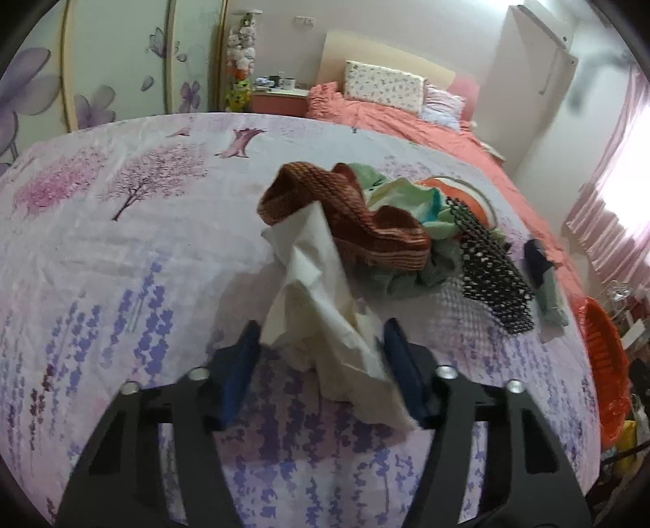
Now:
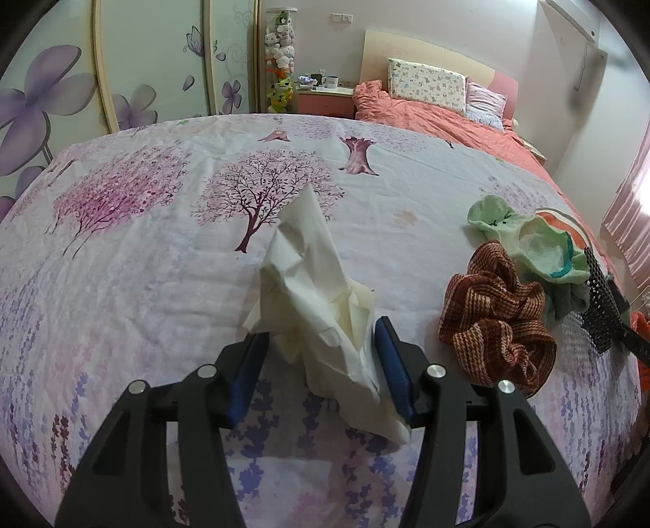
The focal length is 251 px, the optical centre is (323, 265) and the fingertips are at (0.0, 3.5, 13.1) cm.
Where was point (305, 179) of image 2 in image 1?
[182, 165]
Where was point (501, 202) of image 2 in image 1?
[369, 170]
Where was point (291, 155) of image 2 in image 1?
[183, 147]
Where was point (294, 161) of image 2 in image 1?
[182, 152]
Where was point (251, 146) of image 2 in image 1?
[158, 142]
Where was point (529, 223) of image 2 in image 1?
[389, 185]
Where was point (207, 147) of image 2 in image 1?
[127, 144]
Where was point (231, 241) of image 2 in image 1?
[112, 214]
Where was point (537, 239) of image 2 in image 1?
[396, 199]
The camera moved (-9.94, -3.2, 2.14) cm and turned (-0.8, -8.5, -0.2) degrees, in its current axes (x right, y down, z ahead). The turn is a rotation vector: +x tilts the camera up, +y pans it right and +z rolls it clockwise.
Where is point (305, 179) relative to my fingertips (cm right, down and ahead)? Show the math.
In image 1: (182, 165)
Lens distortion: too large to triangulate
Estimated depth ≈ 21.7 cm
Right of the camera ≈ -1.6 cm
Down from the camera ≈ -7.8 cm
From the fingertips = (right, down, depth) - fingertips = (-1.6, -7.8, 21.7) - (0.0, 3.5, 13.1) = (-1.6, -11.3, 8.6) cm
Would closing now pinch that exact spot? no
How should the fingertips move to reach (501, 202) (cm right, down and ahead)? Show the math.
In image 1: (369, 170)
Lens distortion: too large to triangulate
Estimated depth ≈ 19.6 cm
Right of the camera ≈ 17.7 cm
Down from the camera ≈ -6.3 cm
From the fingertips = (right, down, depth) - fingertips = (17.7, -6.3, 19.6) - (0.0, 3.5, 13.1) = (17.7, -9.8, 6.5) cm
Would closing now pinch that exact spot? no
